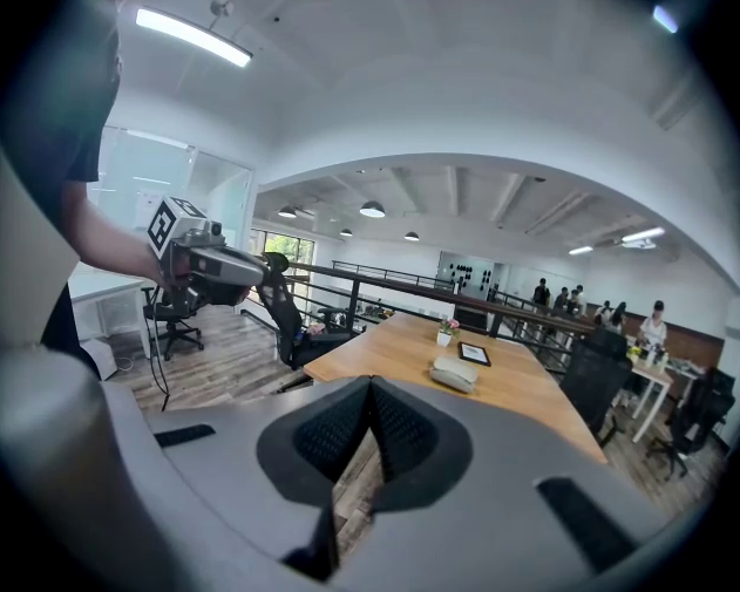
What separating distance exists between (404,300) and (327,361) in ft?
17.37

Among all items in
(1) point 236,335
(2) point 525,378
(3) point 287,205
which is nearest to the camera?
(2) point 525,378

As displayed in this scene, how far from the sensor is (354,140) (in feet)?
5.02

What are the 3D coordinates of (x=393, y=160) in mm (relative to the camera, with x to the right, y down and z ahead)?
(221, -1281, 1419)

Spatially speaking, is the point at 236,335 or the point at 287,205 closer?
the point at 236,335

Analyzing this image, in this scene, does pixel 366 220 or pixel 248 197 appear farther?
pixel 366 220

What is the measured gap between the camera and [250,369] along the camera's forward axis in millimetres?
1424

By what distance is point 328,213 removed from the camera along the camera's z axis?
20.291 feet

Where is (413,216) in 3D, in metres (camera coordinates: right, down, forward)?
(1.606, -2.950, 6.131)

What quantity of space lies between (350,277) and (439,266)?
18.802ft

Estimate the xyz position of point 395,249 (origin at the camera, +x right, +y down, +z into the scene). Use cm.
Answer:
(100.1, -182.1, 671.0)

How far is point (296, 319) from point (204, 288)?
1221 mm

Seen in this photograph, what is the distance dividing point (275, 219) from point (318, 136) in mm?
3921

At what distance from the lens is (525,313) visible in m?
1.07

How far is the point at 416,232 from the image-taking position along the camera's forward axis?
20.400 ft

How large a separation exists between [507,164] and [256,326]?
3409 mm

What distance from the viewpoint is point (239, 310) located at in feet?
8.59

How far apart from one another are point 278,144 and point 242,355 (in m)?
3.15

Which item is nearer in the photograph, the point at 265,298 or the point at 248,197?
the point at 265,298

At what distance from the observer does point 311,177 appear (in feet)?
6.58

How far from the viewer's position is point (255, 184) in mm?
2233

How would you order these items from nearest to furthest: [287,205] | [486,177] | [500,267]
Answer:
1. [486,177]
2. [287,205]
3. [500,267]

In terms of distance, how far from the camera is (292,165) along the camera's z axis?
6.519 feet
